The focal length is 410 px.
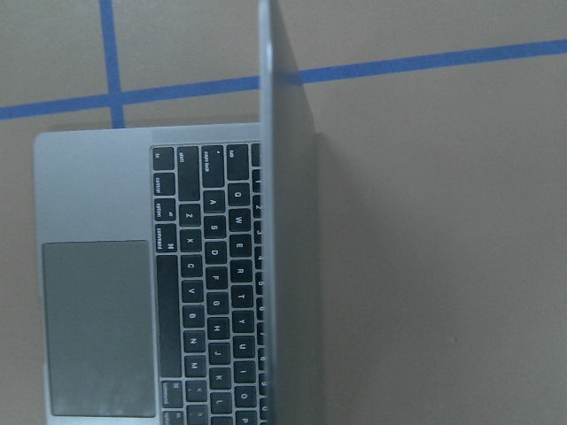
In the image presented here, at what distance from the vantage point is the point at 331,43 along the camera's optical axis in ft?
1.009

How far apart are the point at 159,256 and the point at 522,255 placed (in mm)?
270

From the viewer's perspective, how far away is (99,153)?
0.318m

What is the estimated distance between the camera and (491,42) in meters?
0.298

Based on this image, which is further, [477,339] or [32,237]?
[32,237]

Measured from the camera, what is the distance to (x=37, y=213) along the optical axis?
0.324m

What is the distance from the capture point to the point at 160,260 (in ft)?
1.033

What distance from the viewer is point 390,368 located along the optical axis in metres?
0.312

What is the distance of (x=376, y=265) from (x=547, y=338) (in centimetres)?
13.6

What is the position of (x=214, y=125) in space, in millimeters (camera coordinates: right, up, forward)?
(-52, 67, 309)

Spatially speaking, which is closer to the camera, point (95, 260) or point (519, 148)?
point (519, 148)

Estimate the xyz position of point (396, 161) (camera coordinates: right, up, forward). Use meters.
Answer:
(0.084, 0.039, 0.307)

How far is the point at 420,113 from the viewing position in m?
0.304

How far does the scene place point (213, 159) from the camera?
12.19 inches

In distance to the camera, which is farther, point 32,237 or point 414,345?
point 32,237

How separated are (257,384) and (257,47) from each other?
25.9 centimetres

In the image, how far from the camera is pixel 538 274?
11.86 inches

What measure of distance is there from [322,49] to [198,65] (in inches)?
3.75

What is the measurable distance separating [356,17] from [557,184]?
192mm

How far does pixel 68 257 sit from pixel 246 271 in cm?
14.1

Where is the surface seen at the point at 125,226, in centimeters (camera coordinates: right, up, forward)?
(-12.2, -0.9, 31.7)
